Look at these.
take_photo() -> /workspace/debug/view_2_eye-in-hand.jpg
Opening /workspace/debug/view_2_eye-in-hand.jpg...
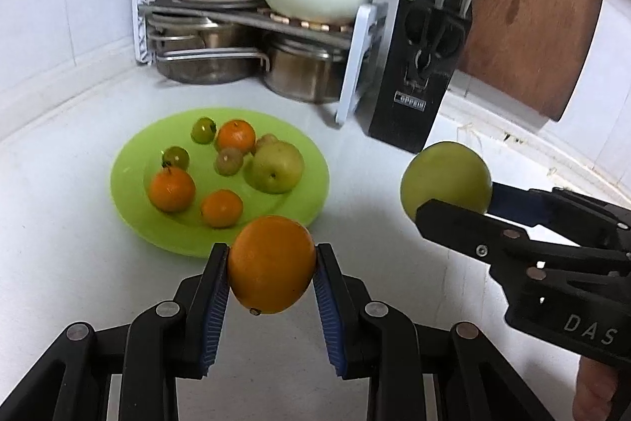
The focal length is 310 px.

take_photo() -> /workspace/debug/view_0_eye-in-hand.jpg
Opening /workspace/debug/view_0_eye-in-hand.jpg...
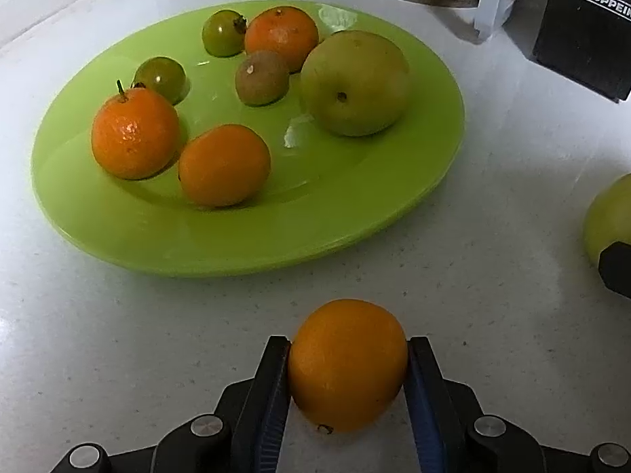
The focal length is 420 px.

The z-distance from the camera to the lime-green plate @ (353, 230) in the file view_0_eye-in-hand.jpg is 14.3 cm.
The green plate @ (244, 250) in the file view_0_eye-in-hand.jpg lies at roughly 13.8 cm from the camera.
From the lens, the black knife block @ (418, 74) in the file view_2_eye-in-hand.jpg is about 33.5 cm away.
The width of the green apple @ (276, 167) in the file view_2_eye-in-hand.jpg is 4.8 cm.
